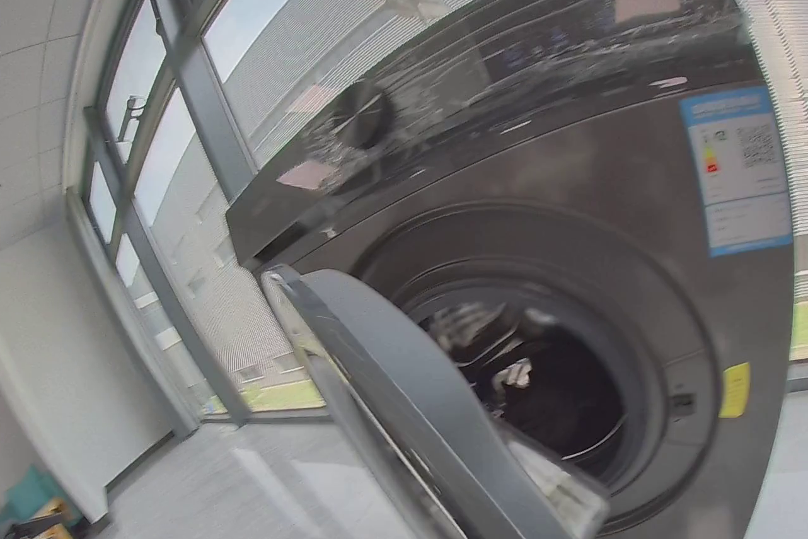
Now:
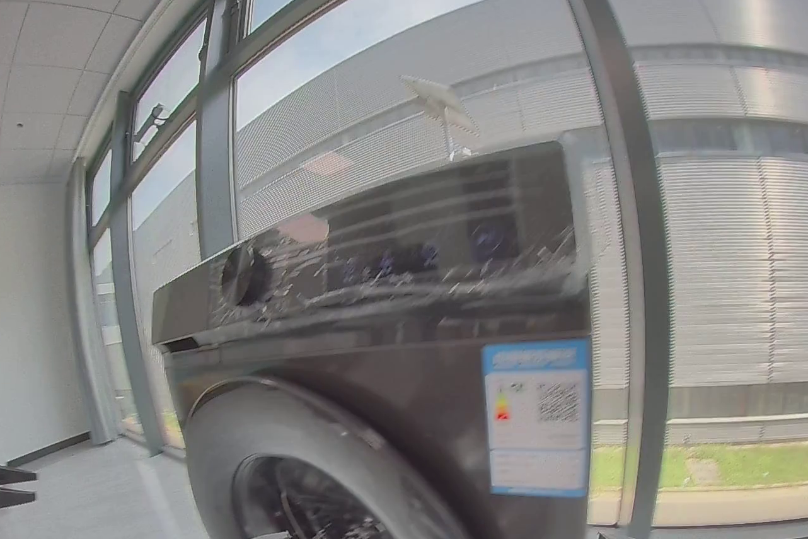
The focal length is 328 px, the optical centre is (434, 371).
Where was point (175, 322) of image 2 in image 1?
[262, 226]
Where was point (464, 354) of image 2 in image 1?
[667, 110]
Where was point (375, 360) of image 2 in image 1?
[564, 141]
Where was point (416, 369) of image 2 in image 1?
[615, 138]
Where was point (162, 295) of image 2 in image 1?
[232, 211]
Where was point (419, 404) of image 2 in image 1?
[623, 176]
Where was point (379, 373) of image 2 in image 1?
[570, 155]
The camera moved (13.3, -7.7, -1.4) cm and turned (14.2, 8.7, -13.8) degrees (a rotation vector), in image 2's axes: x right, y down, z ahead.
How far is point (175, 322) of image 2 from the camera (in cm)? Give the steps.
Match in image 1: (262, 226)
Lens distortion: too large to triangulate
Estimated depth ≈ 36.7 cm
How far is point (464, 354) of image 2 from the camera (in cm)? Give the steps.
Match in image 1: (667, 110)
Lens distortion: too large to triangulate
Estimated depth ≈ 22.0 cm
